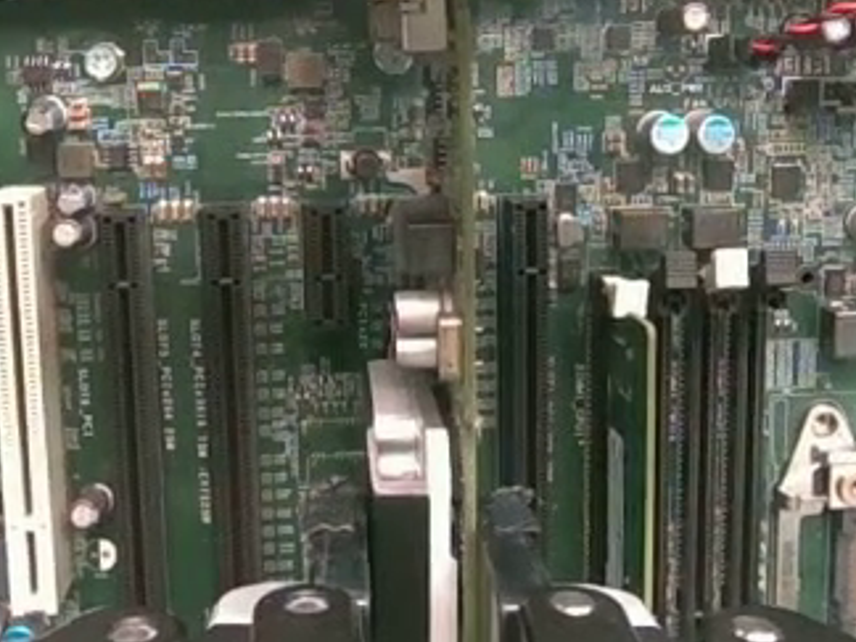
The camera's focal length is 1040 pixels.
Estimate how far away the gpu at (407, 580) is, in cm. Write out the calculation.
True size ≈ 1.2 cm
Opposite edges: (370, 582), (454, 579)
Size in the image = √((454 − 370)² + (582 − 579)²) = 84 px
Distance from the camera = focal length × true size ÷ size in the image = 1040 × 1.2 ÷ 84 = 14.9 cm
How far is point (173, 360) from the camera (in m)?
0.22
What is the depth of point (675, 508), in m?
0.23
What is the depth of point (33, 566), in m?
0.21
